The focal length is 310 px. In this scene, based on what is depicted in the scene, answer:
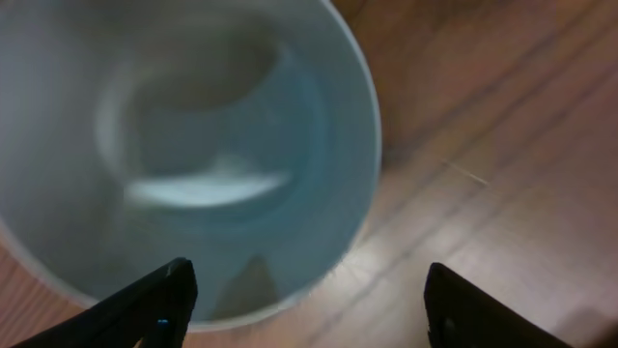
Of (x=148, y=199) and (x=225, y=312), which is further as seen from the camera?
(x=148, y=199)

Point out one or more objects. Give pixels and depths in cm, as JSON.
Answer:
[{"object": "pale blue bowl", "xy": [194, 145], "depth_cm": 13.6}, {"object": "bare worktop", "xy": [502, 174], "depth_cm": 14.2}]

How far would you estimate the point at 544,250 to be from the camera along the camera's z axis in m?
0.151

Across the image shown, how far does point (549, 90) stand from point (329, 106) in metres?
0.095

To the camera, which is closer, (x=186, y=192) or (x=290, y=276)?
(x=290, y=276)

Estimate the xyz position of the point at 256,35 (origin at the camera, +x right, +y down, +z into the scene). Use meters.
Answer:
(-0.020, -0.055, 0.126)

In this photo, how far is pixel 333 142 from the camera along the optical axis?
5.17 inches

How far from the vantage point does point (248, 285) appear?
4.57 inches

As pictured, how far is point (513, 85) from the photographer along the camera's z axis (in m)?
0.132

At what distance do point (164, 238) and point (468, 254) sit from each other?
14.2 centimetres

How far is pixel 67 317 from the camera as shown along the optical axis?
0.515 ft

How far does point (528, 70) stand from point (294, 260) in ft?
0.410

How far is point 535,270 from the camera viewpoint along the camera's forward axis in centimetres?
15.4

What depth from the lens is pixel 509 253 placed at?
15.1cm

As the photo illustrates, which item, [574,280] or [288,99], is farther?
[574,280]

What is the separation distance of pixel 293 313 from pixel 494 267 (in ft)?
0.336

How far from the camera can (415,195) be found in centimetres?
14.3

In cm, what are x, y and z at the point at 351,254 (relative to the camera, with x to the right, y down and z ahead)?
(2.1, 3.9, 15.0)
